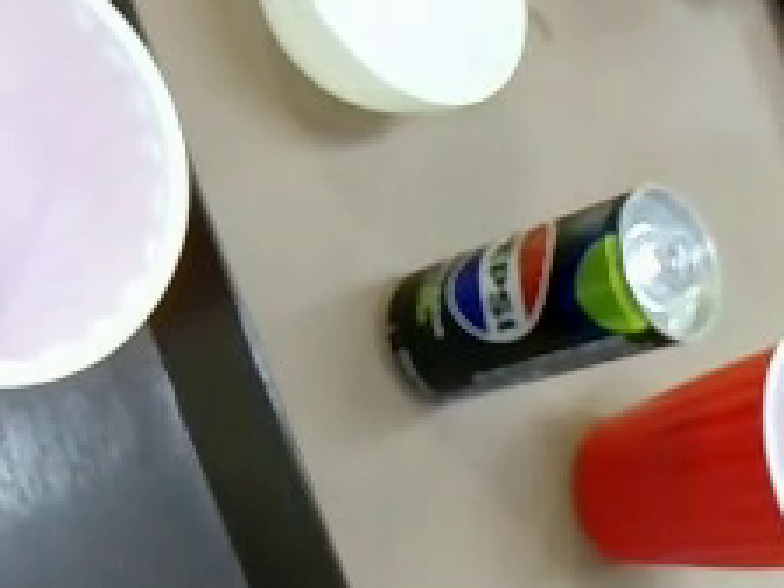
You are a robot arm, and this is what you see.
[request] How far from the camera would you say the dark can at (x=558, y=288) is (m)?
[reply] around 0.408 m
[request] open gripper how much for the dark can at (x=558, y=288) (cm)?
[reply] around 4.8 cm
